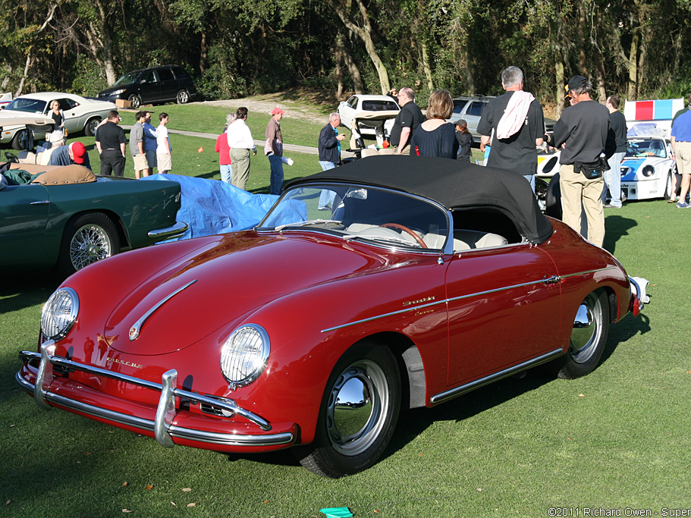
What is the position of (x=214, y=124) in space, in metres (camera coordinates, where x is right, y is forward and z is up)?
(-4.95, 27.26, 5.10)

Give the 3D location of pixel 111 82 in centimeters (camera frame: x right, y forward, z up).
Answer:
(-1301, 4020, 984)

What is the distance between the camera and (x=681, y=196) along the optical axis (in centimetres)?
1306

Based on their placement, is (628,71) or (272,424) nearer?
(272,424)

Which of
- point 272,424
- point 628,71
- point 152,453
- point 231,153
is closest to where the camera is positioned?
point 272,424

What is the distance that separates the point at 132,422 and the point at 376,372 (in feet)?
4.07

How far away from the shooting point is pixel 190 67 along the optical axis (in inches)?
1670

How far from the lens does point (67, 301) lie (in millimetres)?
4064

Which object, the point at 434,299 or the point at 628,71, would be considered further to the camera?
the point at 628,71

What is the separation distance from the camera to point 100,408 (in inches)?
137

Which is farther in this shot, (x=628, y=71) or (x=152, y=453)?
(x=628, y=71)

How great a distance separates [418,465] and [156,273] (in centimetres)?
185

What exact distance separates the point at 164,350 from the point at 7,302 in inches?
166

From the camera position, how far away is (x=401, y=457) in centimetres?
397

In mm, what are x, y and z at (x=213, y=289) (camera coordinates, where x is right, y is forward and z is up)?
(-700, 3833, -161)

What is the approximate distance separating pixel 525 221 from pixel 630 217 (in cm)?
844

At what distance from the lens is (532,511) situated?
341cm

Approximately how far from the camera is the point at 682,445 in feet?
13.5

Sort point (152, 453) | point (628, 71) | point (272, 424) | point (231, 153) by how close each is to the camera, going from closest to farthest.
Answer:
point (272, 424), point (152, 453), point (231, 153), point (628, 71)

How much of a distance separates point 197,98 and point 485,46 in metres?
15.0

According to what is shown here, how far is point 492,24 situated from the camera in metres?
32.4

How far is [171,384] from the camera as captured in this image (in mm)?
3280

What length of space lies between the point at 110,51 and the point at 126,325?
3977 cm
